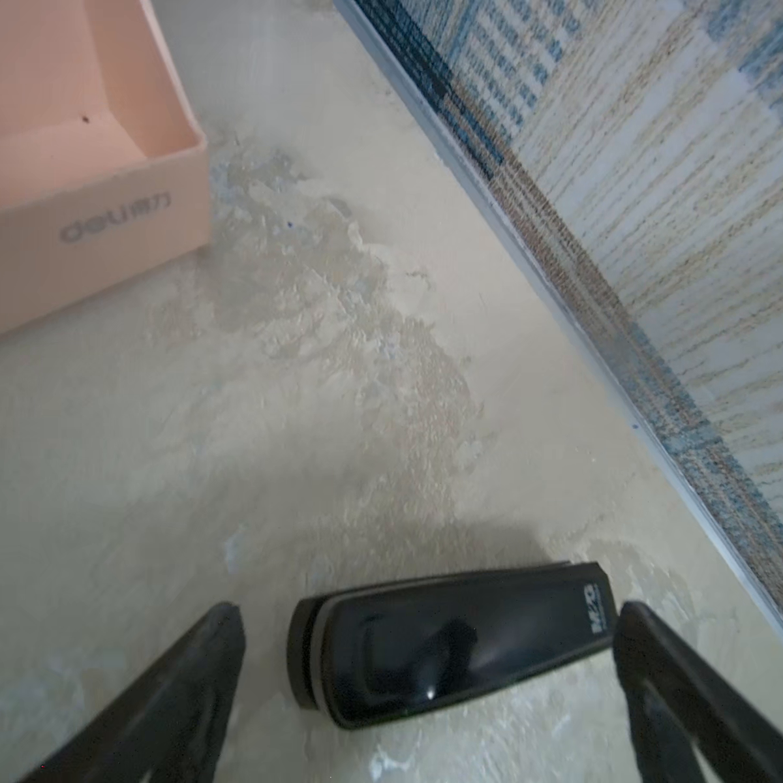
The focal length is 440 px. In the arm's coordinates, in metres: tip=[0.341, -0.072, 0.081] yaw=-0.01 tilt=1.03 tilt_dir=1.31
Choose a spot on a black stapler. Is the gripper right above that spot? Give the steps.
Black stapler: at (449, 650)
Where the gripper would land: (397, 641)
Offset right in the picture ≈ 0.015 m
Offset up in the picture ≈ -0.002 m
Picture right, in the arm's axes = (cos(yaw), sin(yaw)) = (cos(-0.01), sin(-0.01)) = (1.000, -0.010)
Picture up, in the arm's axes = (-sin(yaw), cos(yaw)) = (0.010, 1.000)
Move = offset right × picture right + offset up × picture up = 0.015 × (1.000, -0.010) + (-0.002) × (0.010, 1.000) = (0.015, -0.002) m
Goal = tip + move = (0.341, -0.072) + (0.015, -0.002) = (0.356, -0.074) m
Length of the move = √(0.015² + (-0.002)²) = 0.015 m
Lined up (within 0.02 m)? 0.015 < 0.02, so yes
